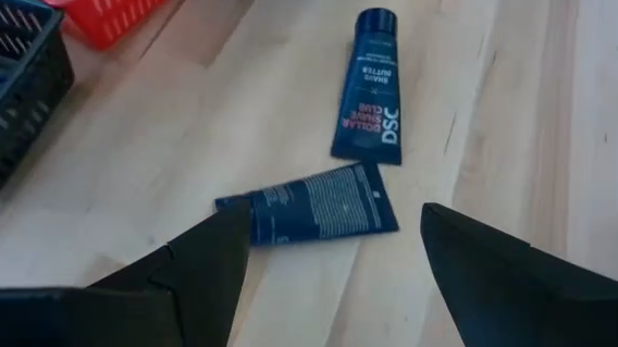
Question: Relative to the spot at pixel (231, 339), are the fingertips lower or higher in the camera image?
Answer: higher

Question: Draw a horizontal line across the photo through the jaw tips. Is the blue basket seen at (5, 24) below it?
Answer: no

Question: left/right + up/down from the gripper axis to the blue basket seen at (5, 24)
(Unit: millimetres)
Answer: 177 mm left, then 57 mm up

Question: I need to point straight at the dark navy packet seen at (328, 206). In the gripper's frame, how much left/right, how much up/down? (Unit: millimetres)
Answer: 2 mm right, then 37 mm down

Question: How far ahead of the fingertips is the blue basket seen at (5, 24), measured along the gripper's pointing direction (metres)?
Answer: around 0.110 m

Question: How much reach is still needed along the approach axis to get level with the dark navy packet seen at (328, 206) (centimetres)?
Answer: around 7.5 cm

